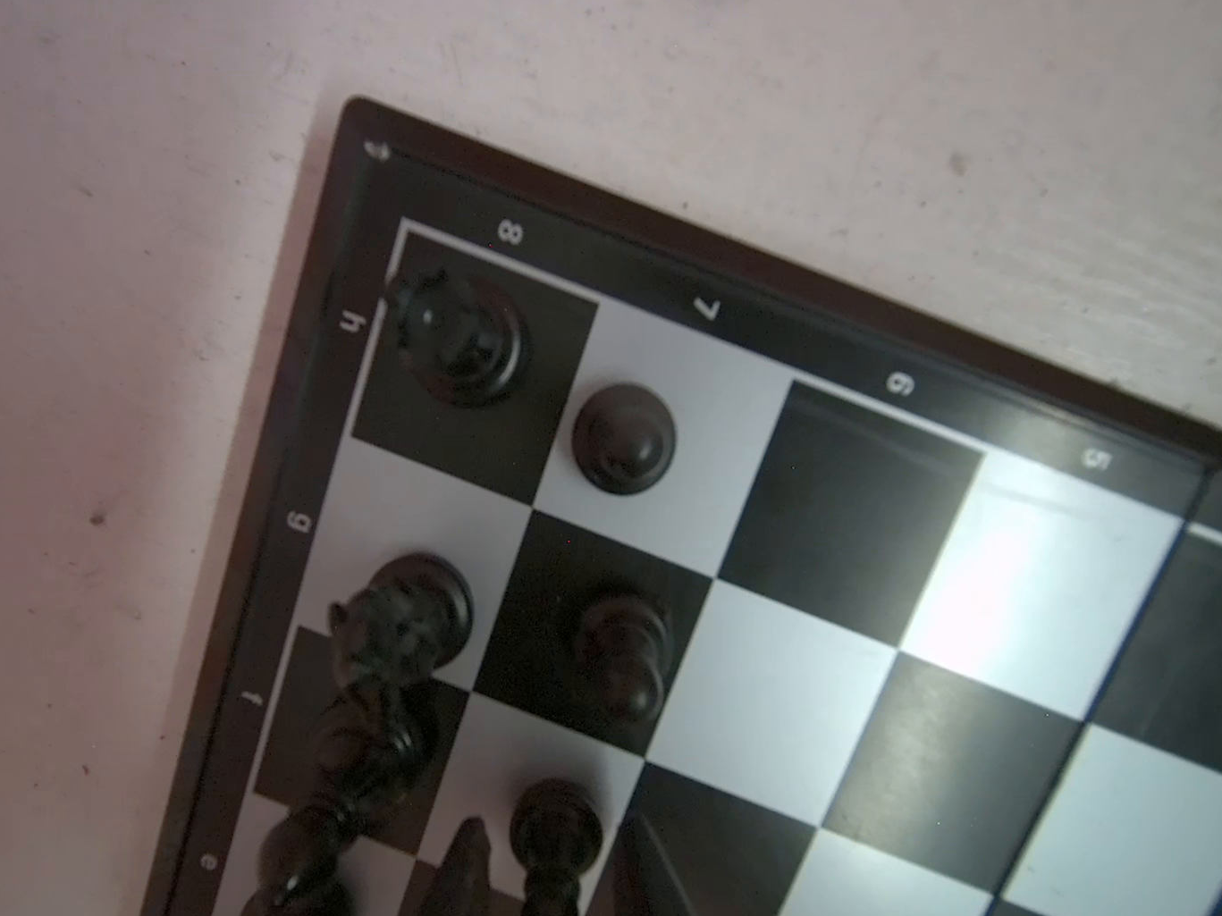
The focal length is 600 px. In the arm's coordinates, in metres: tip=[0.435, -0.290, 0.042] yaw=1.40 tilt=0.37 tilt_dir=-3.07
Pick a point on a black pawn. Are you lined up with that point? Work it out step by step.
Black pawn: pixel (556, 826)
Where the gripper would land: (541, 856)
Offset right in the picture ≈ 0.002 m
Offset up in the picture ≈ 0.003 m
Picture right, in the arm's axes = (cos(yaw), sin(yaw)) = (cos(1.40), sin(1.40)) = (0.170, 0.985)
Picture up, in the arm's axes = (-sin(yaw), cos(yaw)) = (-0.985, 0.170)
Move = offset right · picture right + offset up · picture up = 0.002 · (0.170, 0.985) + 0.003 · (-0.985, 0.170) = (-0.003, 0.002) m
Target = tip + move = (0.435, -0.290) + (-0.003, 0.002) = (0.432, -0.288) m
Length of the move = √((-0.003)² + 0.002²) = 0.004 m
Lined up (within 0.02 m)? 0.004 < 0.02, so yes
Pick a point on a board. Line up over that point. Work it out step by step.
Board: pixel (1009, 777)
Where the gripper would land: (541, 856)
Offset right in the picture ≈ 0.078 m
Offset up in the picture ≈ 0.009 m
Picture right, in the arm's axes = (cos(yaw), sin(yaw)) = (cos(1.40), sin(1.40)) = (0.170, 0.985)
Picture up, in the arm's axes = (-sin(yaw), cos(yaw)) = (-0.985, 0.170)
Move = offset right · picture right + offset up · picture up = 0.078 · (0.170, 0.985) + 0.009 · (-0.985, 0.170) = (0.004, 0.078) m
Target = tip + move = (0.435, -0.290) + (0.004, 0.078) = (0.439, -0.212) m
Length of the move = √(0.004² + 0.078²) = 0.078 m
Lined up before the move (within 0.02 m)? 0.078 ≥ 0.02, so no
